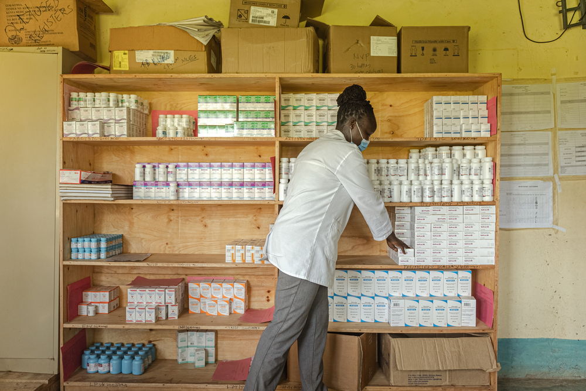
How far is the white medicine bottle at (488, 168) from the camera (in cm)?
245.7
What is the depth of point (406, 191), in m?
2.473
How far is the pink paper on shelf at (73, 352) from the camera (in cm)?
261.9
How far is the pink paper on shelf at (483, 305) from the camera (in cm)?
257.8
